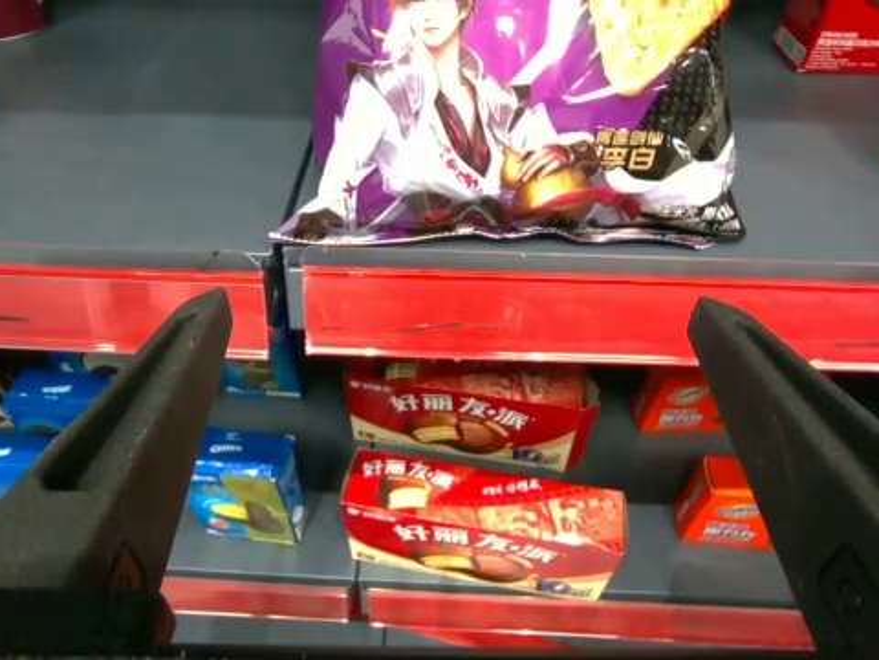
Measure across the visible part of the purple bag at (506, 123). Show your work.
True span ≈ 15.5 cm
Endpoints: (315, 123), (729, 123)
Span in the image = 729 − 315 = 414 px
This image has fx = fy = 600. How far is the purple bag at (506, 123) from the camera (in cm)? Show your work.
Distance = focal length × true span ÷ span in the image = 600 × 15.5 ÷ 414 = 22.5 cm
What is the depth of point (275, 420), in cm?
65.0
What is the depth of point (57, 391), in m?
0.521
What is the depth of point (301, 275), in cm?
24.5
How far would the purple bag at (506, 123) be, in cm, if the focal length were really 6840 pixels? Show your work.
Distance = focal length × true span ÷ span in the image = 6840 × 15.5 ÷ 414 = 256.1 cm
